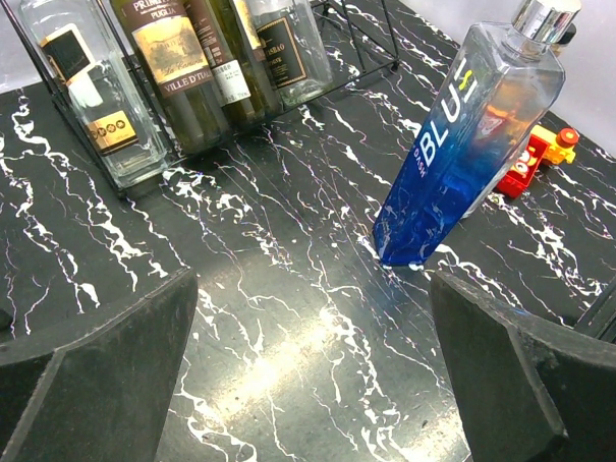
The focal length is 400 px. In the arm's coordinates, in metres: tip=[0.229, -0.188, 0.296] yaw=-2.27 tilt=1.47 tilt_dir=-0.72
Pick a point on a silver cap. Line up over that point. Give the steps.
Silver cap: pixel (546, 13)
Spot straight below the gripper: (268, 412)
Error right in the picture ≈ 0.136 m
Error up in the picture ≈ 0.175 m
Picture right, in the arm's axes = (cos(yaw), sin(yaw)) = (cos(-2.27), sin(-2.27)) = (-0.644, -0.765)
Picture up, in the arm's axes = (-sin(yaw), cos(yaw)) = (0.765, -0.644)
Move = error right * picture right + error up * picture up = 0.136 * (-0.644, -0.765) + 0.175 * (0.765, -0.644) = (0.046, -0.217) m
New position = tip + move = (0.229, -0.188) + (0.046, -0.217) = (0.275, -0.405) m
Distance to move = sqrt(0.046^2 + (-0.217)^2) = 0.222 m
Lined up before the move (within 0.02 m)? 0.222 >= 0.02, so no
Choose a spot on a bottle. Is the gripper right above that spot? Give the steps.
Bottle: pixel (505, 77)
Spot straight below the gripper: (268, 412)
Error right in the picture ≈ 0.128 m
Error up in the picture ≈ 0.162 m
Picture right, in the arm's axes = (cos(yaw), sin(yaw)) = (cos(-2.27), sin(-2.27)) = (-0.644, -0.765)
Picture up, in the arm's axes = (-sin(yaw), cos(yaw)) = (0.765, -0.644)
Move = error right * picture right + error up * picture up = 0.128 * (-0.644, -0.765) + 0.162 * (0.765, -0.644) = (0.041, -0.202) m
New position = tip + move = (0.229, -0.188) + (0.041, -0.202) = (0.270, -0.390) m
Distance to move = sqrt(0.041^2 + (-0.202)^2) = 0.206 m
Lined up (within 0.02 m)? 0.206 >= 0.02, so no
